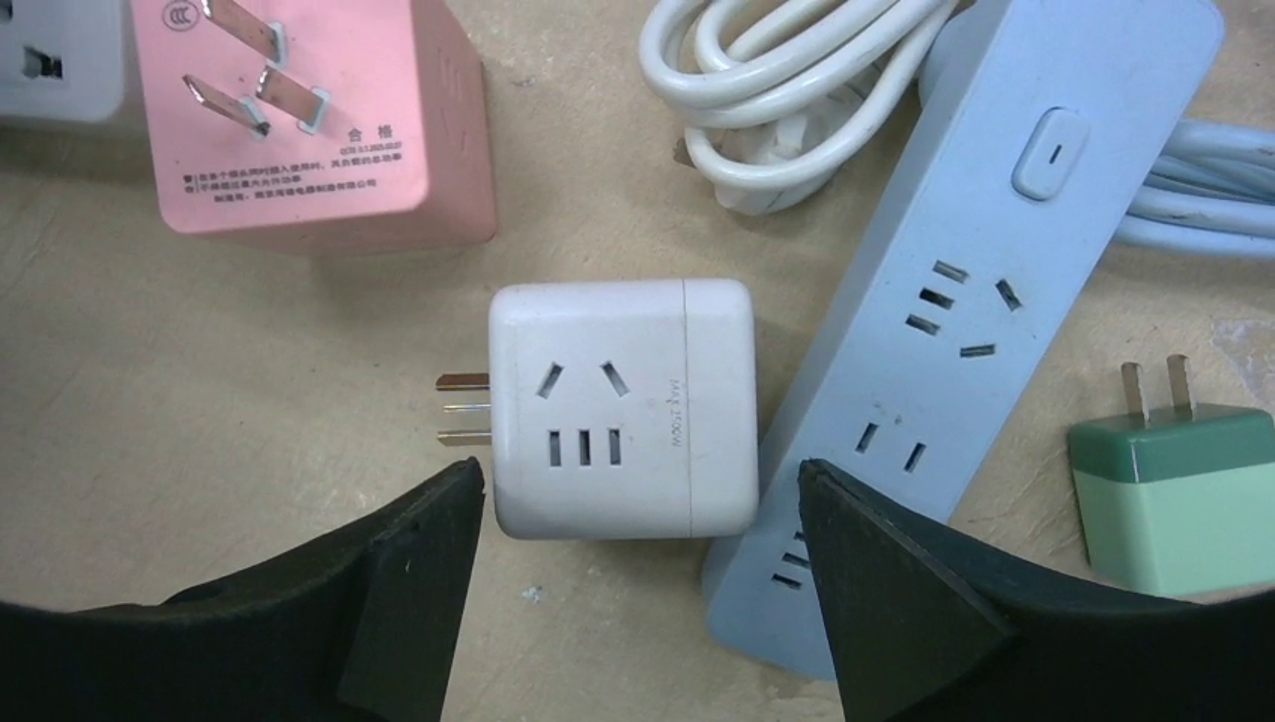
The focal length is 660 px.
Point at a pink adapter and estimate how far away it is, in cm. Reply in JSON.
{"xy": [316, 151], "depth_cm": 13.7}
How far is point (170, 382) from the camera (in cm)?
20.0
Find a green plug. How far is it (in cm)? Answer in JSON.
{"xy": [1173, 497], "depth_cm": 16.4}
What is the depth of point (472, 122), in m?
0.18
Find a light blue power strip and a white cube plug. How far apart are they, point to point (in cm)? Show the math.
Light blue power strip: at (978, 286), depth ~ 14.3 cm
White cube plug: at (620, 406), depth ~ 13.8 cm
Offset across the image ~ 8.3 cm
Depth offset = 14.3 - 13.8 = 0.5 cm
Distance = sqrt(offset across the image**2 + depth offset**2) = sqrt(8.3**2 + 0.5**2) = 8.3 cm
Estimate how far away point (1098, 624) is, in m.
0.05
